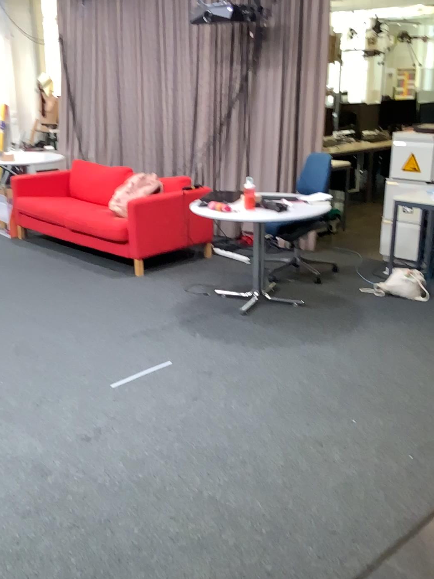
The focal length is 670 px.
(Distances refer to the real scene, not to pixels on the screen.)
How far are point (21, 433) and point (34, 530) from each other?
75 cm

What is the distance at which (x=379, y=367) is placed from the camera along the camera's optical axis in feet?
12.6

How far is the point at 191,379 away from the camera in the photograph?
367 centimetres

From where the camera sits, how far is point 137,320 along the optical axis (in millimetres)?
4559

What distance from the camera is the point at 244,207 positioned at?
461cm

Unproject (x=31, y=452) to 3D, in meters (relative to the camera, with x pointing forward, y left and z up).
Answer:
(2.96, 0.83, -0.72)

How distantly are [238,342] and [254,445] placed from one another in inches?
48.7

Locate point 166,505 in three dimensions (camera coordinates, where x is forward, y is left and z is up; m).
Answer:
(2.59, 0.20, -0.84)

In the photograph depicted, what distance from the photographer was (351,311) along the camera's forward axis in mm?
4770

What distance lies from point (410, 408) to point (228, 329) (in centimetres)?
141

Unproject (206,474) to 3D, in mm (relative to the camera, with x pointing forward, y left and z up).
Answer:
(2797, 43, -772)

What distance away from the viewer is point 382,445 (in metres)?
3.01

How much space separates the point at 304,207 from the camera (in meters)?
4.67

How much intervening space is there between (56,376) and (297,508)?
1.70m

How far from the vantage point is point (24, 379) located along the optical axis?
3682mm

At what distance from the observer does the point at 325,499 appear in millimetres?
2631
